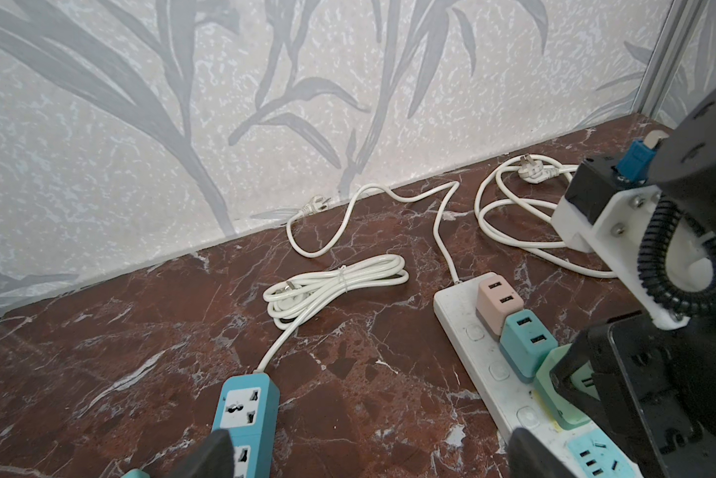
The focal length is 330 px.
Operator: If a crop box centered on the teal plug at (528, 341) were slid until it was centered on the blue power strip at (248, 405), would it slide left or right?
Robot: left
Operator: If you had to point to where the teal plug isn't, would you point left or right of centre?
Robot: left
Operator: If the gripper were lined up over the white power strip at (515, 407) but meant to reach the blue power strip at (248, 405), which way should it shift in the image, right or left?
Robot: left
